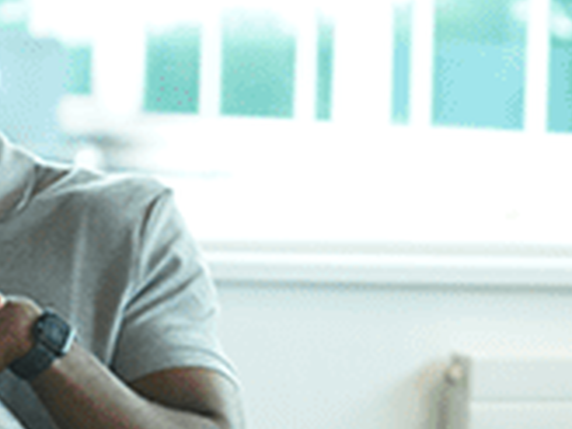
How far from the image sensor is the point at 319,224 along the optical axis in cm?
352

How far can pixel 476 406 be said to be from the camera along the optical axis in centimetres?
327

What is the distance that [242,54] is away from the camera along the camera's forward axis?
3.44 meters

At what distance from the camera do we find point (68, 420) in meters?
1.97

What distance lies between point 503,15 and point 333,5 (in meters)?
0.33

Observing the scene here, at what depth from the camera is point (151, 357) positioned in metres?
2.19

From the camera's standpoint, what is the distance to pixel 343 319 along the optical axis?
10.8ft

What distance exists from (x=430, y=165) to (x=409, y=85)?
0.50 feet

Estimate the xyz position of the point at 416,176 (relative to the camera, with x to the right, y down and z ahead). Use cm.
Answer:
(24, -7, 356)

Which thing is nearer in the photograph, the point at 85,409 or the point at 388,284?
the point at 85,409

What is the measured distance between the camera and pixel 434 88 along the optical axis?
356 centimetres

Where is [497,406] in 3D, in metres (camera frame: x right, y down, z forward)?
(0.36, 0.33, 3.28)

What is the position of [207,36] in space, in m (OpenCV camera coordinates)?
(-0.14, -0.31, 3.42)

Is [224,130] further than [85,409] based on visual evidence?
Yes

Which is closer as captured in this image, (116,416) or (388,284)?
(116,416)

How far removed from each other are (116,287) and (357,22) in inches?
54.4

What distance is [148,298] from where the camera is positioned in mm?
2255

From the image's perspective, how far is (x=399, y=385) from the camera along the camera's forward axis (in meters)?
3.33

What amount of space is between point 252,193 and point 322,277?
10.9 inches

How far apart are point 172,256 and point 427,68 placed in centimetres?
136

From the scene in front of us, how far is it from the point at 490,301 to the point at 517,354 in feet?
0.37
